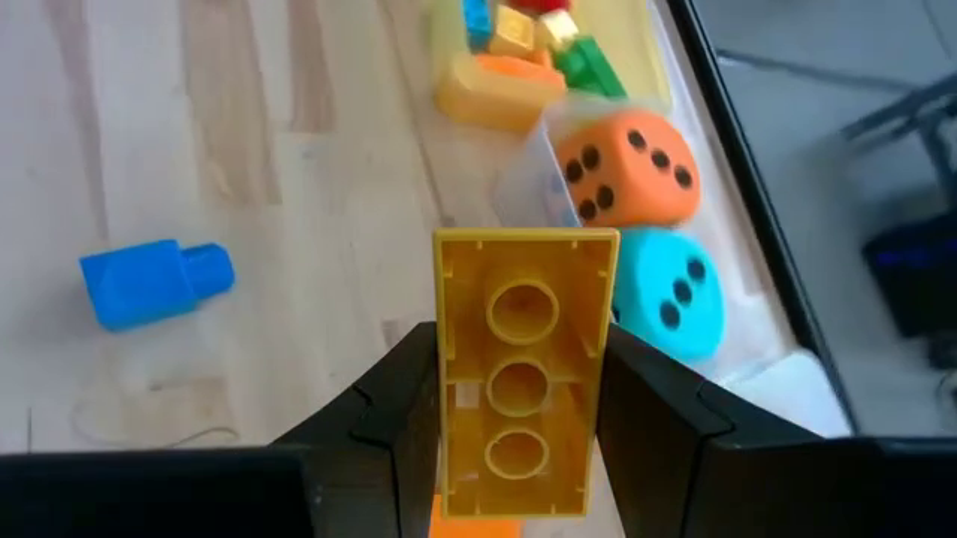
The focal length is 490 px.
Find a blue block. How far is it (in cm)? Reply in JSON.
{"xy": [151, 278], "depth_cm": 22.2}
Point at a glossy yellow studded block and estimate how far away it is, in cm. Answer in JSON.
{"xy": [524, 278], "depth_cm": 8.5}
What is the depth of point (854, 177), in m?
2.339
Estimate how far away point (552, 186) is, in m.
0.293
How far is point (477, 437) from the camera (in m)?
0.097
